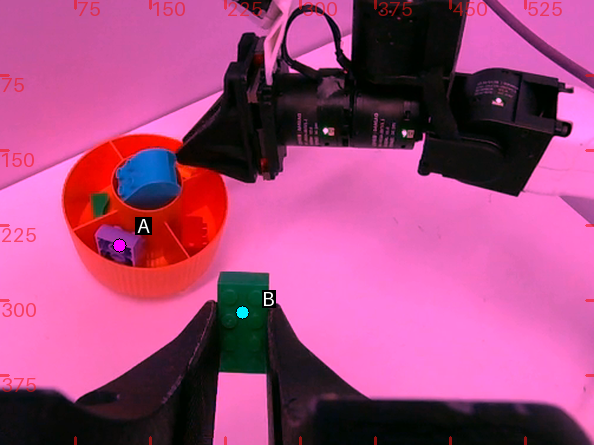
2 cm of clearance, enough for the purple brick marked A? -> no
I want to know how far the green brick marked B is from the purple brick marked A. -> 27 cm
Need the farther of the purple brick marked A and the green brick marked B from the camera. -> the purple brick
